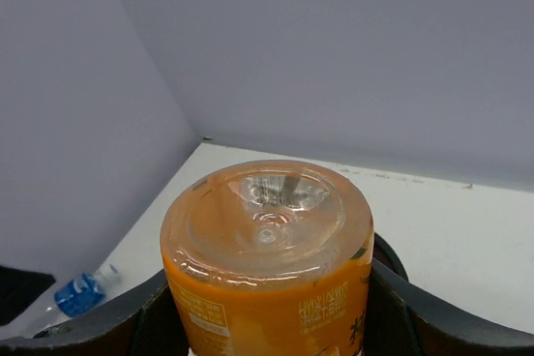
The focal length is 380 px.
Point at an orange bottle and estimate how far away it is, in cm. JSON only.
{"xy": [269, 286], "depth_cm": 9.0}
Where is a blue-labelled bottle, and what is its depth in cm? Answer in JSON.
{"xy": [79, 294], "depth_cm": 71.6}
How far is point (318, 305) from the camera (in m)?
0.088
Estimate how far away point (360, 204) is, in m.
0.114
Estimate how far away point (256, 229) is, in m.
0.112
